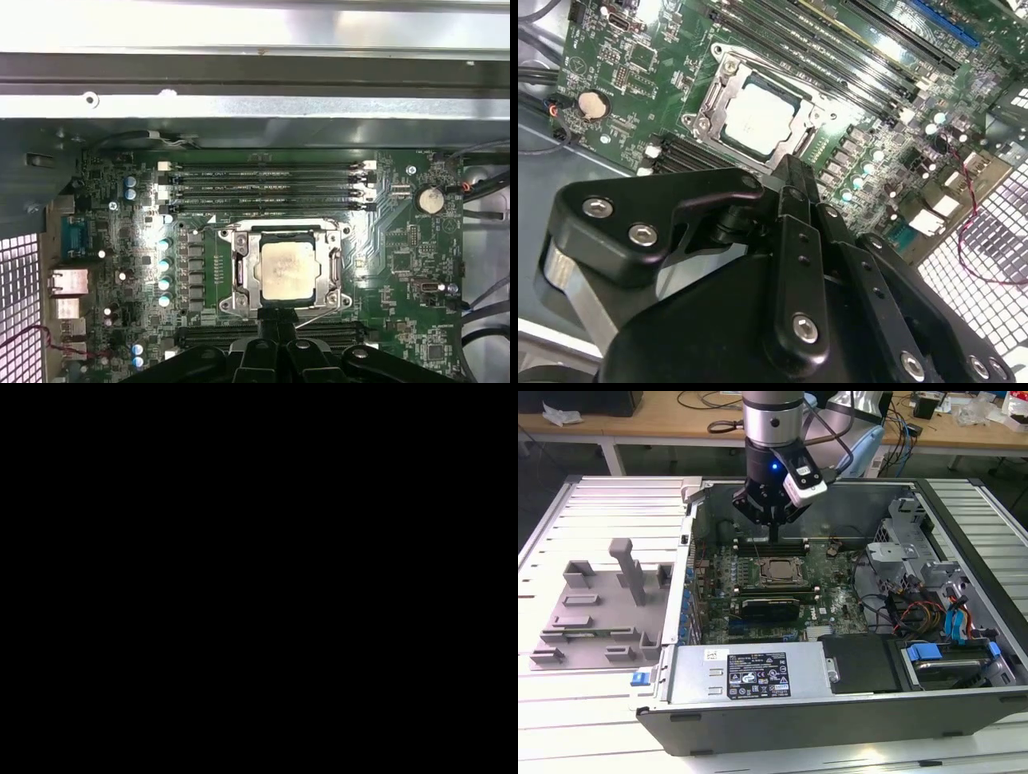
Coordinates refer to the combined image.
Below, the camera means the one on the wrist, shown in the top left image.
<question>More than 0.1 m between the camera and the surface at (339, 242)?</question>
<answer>Yes</answer>
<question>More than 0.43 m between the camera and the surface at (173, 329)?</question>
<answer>No</answer>
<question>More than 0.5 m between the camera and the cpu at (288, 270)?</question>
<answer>No</answer>
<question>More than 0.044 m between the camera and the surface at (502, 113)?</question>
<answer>Yes</answer>
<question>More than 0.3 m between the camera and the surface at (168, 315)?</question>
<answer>No</answer>
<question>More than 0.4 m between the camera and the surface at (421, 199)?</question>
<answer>No</answer>
